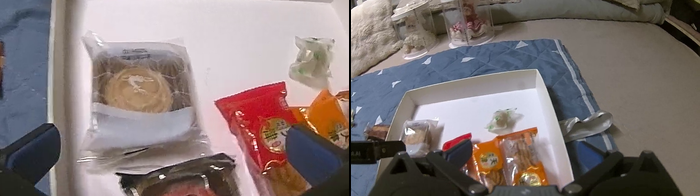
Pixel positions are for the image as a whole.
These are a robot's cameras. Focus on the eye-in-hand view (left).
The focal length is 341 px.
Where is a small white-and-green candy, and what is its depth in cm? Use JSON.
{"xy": [311, 62], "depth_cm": 30.7}
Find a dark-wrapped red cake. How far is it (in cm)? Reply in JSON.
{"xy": [187, 194], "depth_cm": 19.9}
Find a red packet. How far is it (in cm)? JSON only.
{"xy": [254, 121], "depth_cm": 24.4}
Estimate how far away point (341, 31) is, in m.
0.367
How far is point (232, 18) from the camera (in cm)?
33.3
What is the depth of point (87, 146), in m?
0.211
